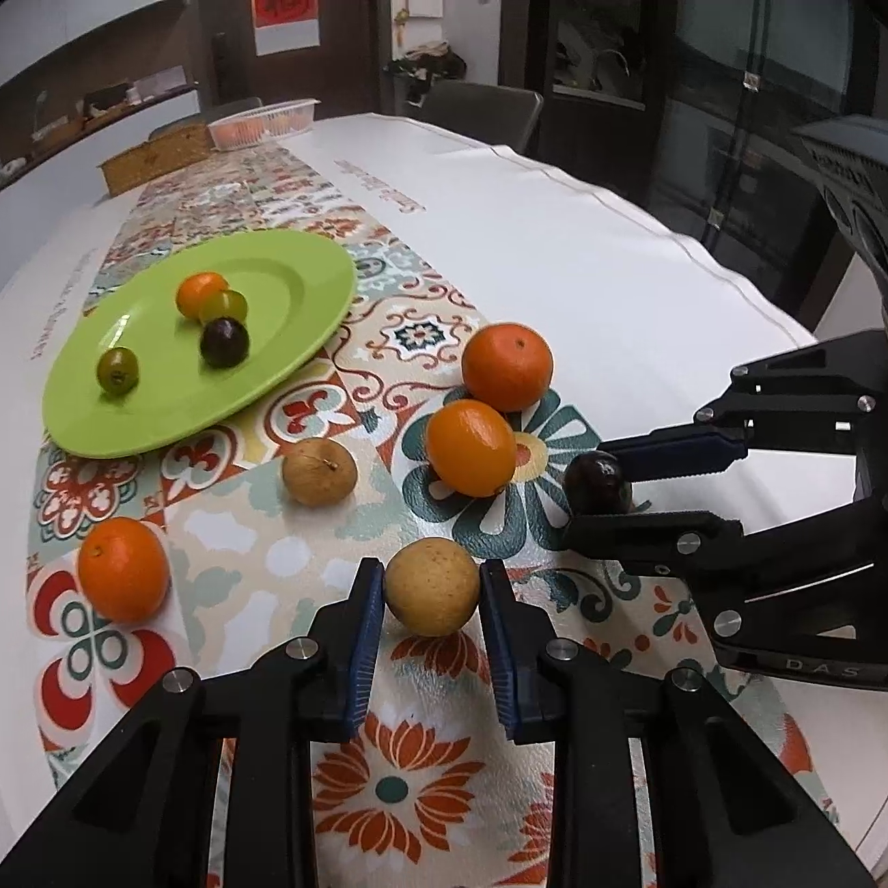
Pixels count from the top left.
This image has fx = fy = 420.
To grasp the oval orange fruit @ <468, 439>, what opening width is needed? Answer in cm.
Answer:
Somewhere near 3.3cm.
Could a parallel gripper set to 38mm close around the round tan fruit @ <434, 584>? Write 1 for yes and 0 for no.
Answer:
1
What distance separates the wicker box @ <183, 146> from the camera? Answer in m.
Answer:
The camera is 0.598m from the wicker box @ <183, 146>.
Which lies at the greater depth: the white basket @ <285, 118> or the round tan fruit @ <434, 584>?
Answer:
Looks like the white basket.
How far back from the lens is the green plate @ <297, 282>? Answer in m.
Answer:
Looks like 0.243m.
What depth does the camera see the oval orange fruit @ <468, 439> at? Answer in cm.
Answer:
It's roughly 14.9cm from the lens.
